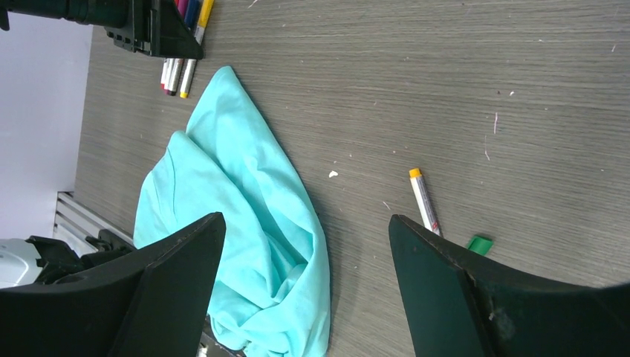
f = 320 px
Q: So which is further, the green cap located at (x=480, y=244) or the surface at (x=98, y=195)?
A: Between the green cap located at (x=480, y=244) and the surface at (x=98, y=195), the greater distance from the camera belongs to the surface at (x=98, y=195).
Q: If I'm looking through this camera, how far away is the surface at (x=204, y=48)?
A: The camera depth at the surface at (x=204, y=48) is 44.3 cm.
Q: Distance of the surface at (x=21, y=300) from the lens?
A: From the viewpoint of this photo, the surface at (x=21, y=300) is 4.6 cm away.
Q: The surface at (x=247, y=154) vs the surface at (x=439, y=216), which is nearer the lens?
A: Of the two, the surface at (x=247, y=154) and the surface at (x=439, y=216), the one nearest the camera is the surface at (x=439, y=216).
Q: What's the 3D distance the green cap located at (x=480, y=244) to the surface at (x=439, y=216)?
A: The distance from the green cap located at (x=480, y=244) to the surface at (x=439, y=216) is 3.9 cm.
